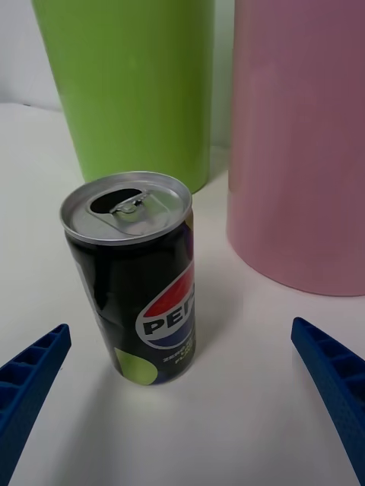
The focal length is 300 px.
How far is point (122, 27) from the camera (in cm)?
20.9
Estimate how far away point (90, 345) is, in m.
0.18
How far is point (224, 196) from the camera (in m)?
0.32
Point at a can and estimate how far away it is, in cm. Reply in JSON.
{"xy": [133, 250], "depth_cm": 10.5}
